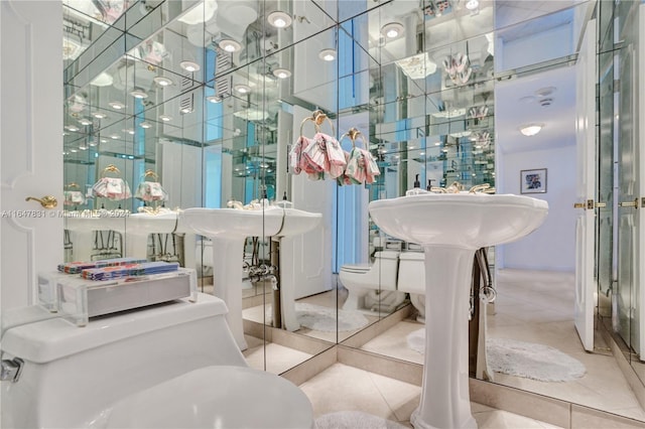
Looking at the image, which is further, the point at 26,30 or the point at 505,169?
the point at 505,169

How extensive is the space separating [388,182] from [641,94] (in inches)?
54.7

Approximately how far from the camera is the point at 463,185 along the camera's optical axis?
2207 millimetres

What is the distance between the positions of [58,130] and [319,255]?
157cm

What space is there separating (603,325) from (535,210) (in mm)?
1253

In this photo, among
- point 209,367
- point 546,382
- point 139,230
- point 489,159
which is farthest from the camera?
point 489,159

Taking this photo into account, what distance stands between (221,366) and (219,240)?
82cm

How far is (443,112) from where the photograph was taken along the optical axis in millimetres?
2332

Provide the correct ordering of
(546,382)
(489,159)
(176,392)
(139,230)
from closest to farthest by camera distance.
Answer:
(176,392) < (139,230) < (546,382) < (489,159)

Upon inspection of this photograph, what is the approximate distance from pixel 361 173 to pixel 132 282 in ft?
5.36

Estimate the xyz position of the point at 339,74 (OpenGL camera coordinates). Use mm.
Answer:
(119, 1003, -2404)

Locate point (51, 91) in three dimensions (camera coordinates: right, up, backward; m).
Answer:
(-0.91, 0.41, -1.13)

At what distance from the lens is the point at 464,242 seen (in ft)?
4.44

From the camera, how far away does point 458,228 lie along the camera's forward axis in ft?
4.18

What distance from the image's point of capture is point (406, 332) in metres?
2.32

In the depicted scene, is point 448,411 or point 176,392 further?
point 448,411

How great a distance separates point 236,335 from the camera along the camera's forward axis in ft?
5.67

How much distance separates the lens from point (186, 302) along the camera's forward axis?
1.06 meters

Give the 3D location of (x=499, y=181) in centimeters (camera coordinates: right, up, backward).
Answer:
(118, 22, -226)

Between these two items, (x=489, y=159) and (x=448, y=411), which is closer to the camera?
(x=448, y=411)

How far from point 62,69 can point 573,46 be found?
2654 mm

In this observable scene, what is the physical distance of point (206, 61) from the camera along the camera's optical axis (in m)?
1.74

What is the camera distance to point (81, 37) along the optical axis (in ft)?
3.93
